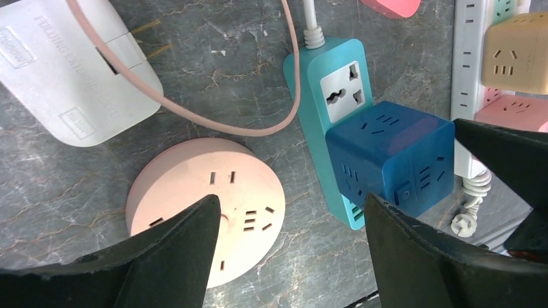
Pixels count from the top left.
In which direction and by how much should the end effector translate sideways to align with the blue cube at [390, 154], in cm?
Right 5.6 cm
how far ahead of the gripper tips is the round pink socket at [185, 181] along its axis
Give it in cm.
Around 2.0 cm
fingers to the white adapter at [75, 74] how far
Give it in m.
Around 0.117 m
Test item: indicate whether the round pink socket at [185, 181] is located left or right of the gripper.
Left
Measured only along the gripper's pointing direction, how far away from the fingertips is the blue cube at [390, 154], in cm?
Around 2.9 cm
